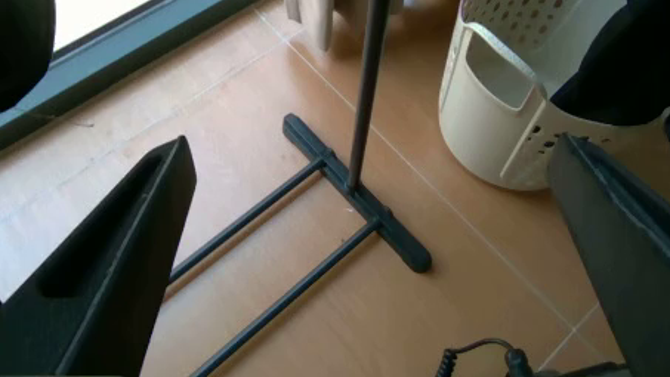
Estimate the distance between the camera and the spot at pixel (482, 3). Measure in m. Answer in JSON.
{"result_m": 0.899}
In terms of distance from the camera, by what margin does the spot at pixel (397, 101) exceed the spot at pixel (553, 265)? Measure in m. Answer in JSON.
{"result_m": 0.147}
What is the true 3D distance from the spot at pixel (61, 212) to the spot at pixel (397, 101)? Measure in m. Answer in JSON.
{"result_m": 0.733}
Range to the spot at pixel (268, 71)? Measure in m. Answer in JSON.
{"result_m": 1.100}
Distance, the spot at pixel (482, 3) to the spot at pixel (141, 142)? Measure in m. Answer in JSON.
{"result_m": 0.745}
